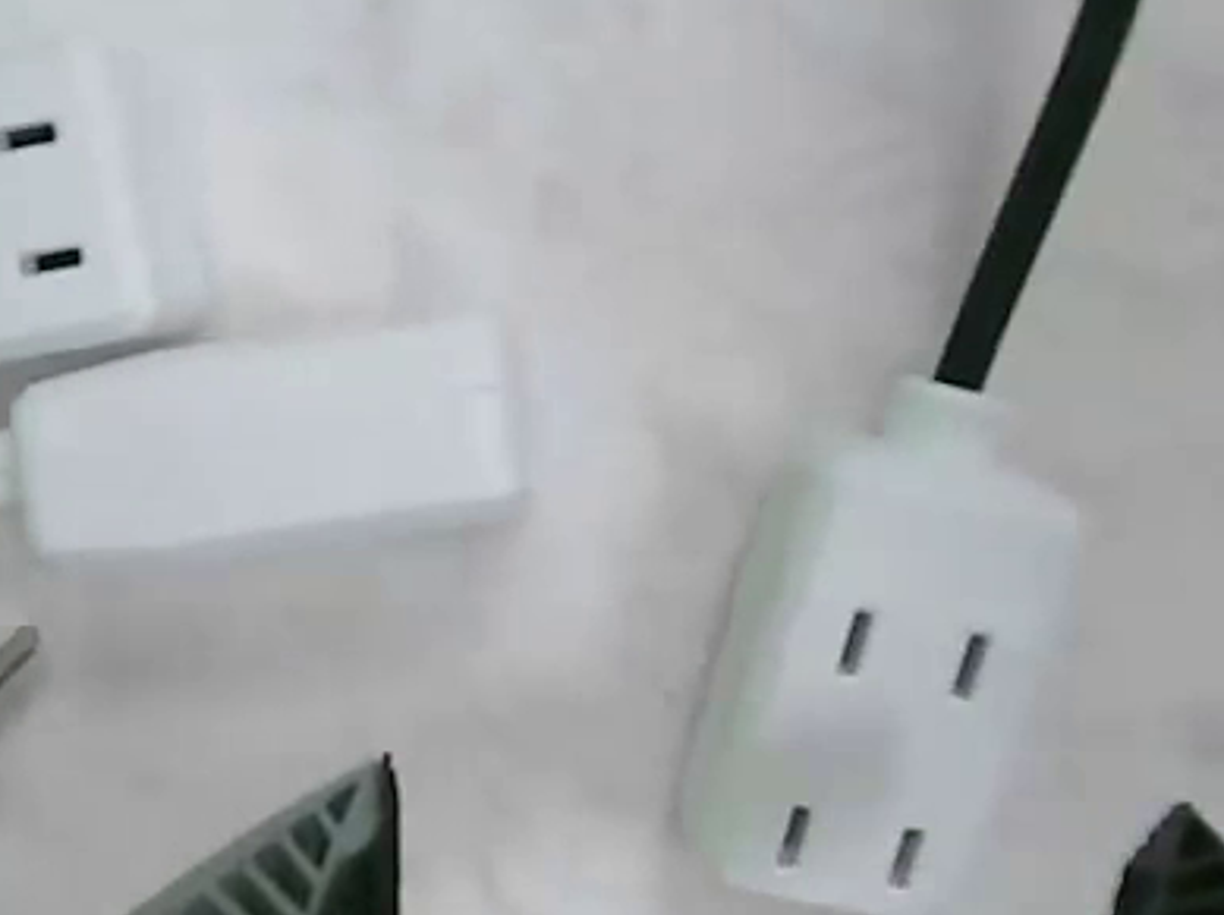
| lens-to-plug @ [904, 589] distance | 0.145 meters |
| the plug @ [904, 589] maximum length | 0.056 meters |
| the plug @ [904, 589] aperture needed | 0.033 meters |
